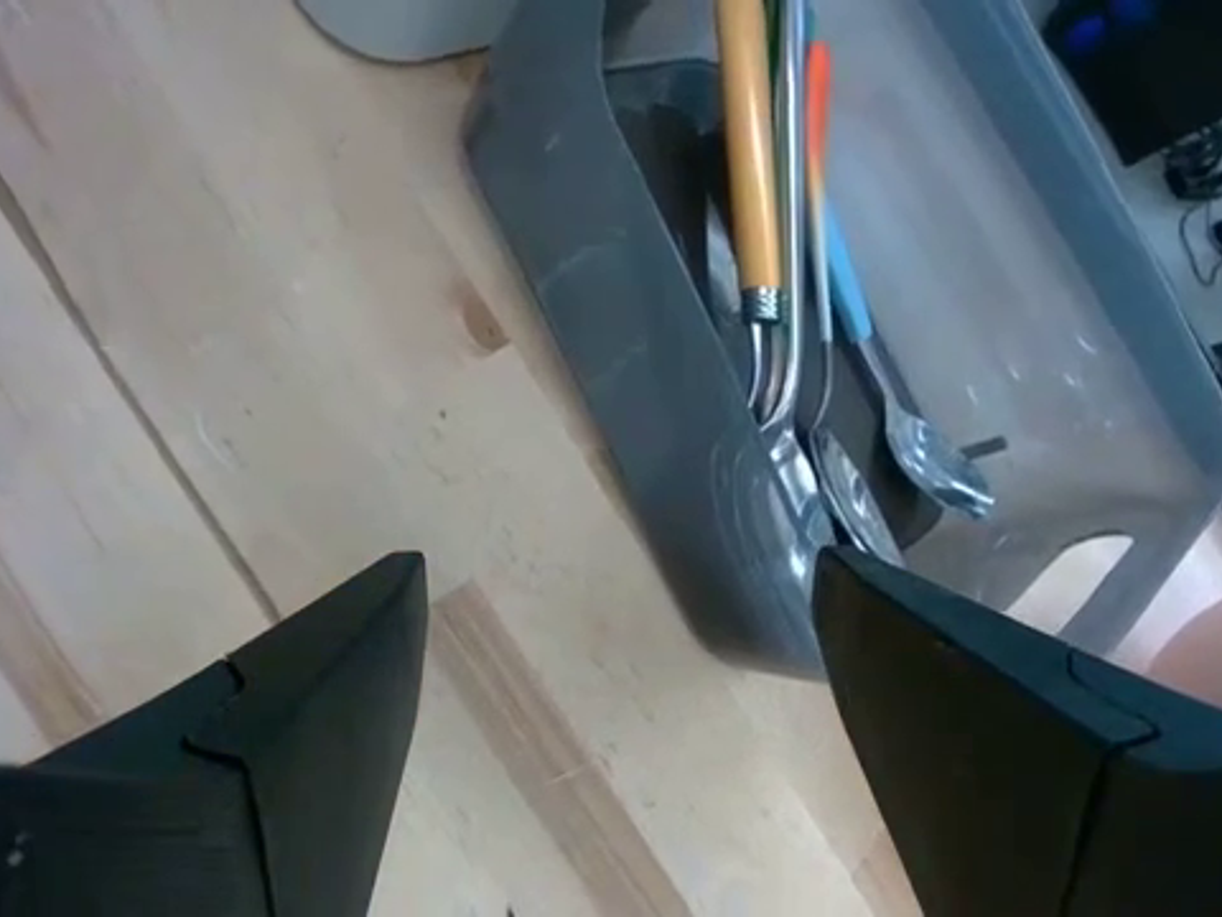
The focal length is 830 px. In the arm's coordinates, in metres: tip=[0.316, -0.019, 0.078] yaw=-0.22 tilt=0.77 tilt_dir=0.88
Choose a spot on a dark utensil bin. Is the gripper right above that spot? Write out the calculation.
Dark utensil bin: at (897, 383)
Where the gripper would land: (444, 648)
Offset right in the image ≈ 0.151 m
Offset up in the image ≈ 0.092 m
Image right, in the arm's axes = (cos(yaw), sin(yaw)) = (cos(-0.22), sin(-0.22)) = (0.976, -0.218)
Image up, in the arm's axes = (-sin(yaw), cos(yaw)) = (0.218, 0.976)
Move = offset right * image right + offset up * image up = 0.151 * (0.976, -0.218) + 0.092 * (0.218, 0.976) = (0.167, 0.057) m
Target = tip + move = (0.316, -0.019) + (0.167, 0.057) = (0.483, 0.038) m
Distance to move = sqrt(0.167^2 + 0.057^2) = 0.176 m
Lined up (within 0.02 m)? 0.176 >= 0.02, so no
